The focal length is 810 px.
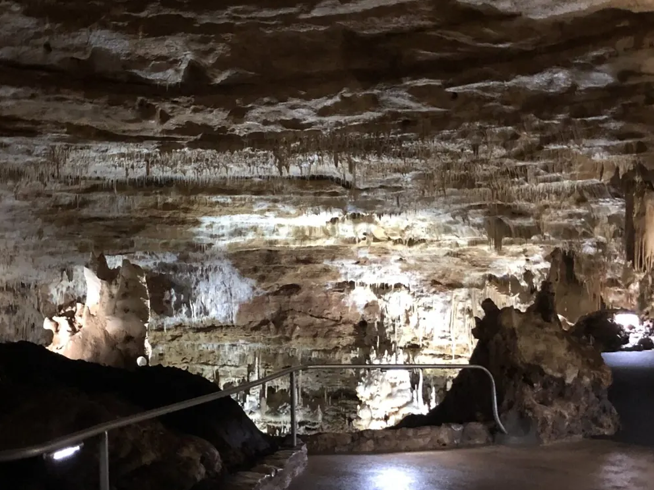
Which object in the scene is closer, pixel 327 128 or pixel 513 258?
pixel 327 128

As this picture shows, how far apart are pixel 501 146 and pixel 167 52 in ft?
16.0

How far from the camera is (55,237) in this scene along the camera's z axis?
58.5 ft

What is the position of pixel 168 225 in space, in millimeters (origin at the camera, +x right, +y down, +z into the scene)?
(-3377, -405, 17063)

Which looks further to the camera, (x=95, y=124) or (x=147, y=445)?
(x=95, y=124)

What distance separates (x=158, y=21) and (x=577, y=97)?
4907mm

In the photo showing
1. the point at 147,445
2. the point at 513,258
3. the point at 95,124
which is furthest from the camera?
the point at 513,258

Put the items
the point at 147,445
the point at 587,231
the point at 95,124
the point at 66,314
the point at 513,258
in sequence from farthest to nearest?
the point at 66,314, the point at 513,258, the point at 587,231, the point at 95,124, the point at 147,445

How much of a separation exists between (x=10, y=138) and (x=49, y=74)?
2.11 m

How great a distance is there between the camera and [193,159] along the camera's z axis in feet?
40.4

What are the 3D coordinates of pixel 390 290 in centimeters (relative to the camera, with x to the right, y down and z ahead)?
(167, 122, 2168)

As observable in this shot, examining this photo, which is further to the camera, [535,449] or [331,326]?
[331,326]

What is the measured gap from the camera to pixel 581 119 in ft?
33.5

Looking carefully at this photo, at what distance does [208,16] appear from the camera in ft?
28.1

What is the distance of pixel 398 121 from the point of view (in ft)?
34.8

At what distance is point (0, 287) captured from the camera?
21.5 metres

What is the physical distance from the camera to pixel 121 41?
29.0ft

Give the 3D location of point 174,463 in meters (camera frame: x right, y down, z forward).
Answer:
(-1.23, 1.76, 6.42)

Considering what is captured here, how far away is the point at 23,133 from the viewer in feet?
35.6

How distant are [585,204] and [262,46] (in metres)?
7.82

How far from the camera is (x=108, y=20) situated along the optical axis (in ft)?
27.7

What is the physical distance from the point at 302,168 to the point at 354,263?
7407mm

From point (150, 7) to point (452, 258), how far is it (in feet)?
41.8
